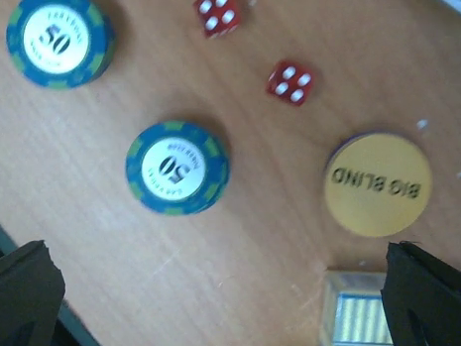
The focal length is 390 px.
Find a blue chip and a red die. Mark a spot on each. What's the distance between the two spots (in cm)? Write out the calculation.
Blue chip: pixel (60, 38), depth ~ 15.3 cm
Red die: pixel (217, 8), depth ~ 15.4 cm
Gap in the image plane ~ 6.3 cm
Depth gap = 15.4 - 15.3 = 0.1 cm
Straight-line distance = sqrt(gap in the image plane**2 + depth gap**2) = sqrt(6.3**2 + 0.1**2) = 6.3 cm
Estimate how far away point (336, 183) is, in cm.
17.2
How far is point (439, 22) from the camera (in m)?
0.17
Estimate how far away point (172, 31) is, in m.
0.17
